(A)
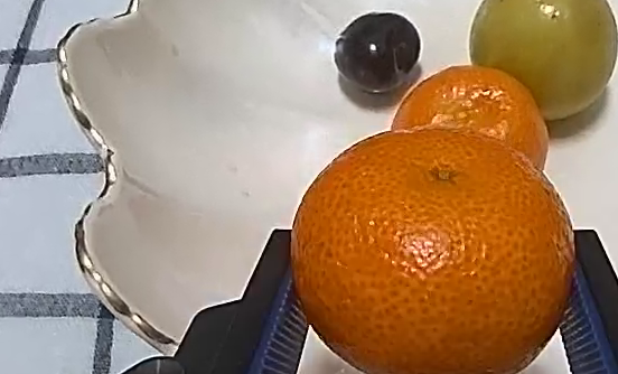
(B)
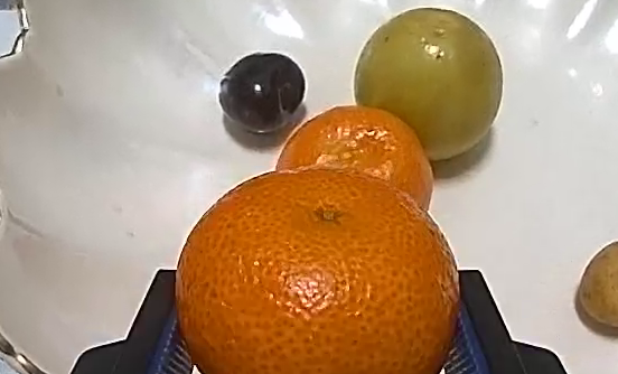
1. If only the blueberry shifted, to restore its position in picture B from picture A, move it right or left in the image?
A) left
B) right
A)
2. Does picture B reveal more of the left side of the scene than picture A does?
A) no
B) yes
A)
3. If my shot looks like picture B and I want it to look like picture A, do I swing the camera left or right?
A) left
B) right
A)
